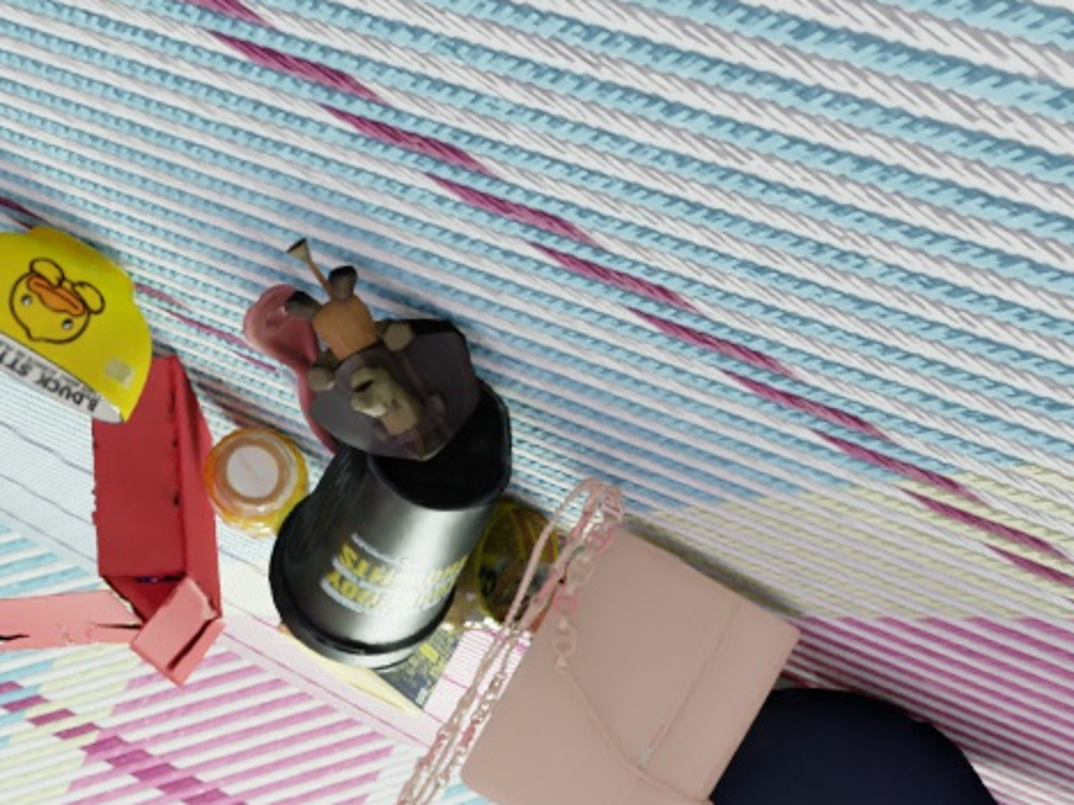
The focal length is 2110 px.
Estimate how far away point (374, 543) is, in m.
0.962
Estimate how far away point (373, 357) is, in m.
0.836
